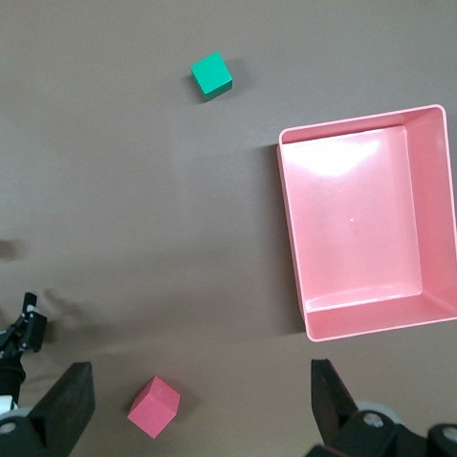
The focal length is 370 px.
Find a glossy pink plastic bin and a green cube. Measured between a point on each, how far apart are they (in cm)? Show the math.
Glossy pink plastic bin: at (368, 181), depth ~ 63.2 cm
Green cube: at (212, 76), depth ~ 56.6 cm
Difference across the image ~ 30.5 cm
Depth difference = 63.2 - 56.6 = 6.6 cm
Distance = sqrt(difference across the image**2 + depth difference**2) = sqrt(30.5**2 + 6.6**2) = 31.2 cm
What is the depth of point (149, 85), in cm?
61.5
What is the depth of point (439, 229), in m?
0.585
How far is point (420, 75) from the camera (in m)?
0.613
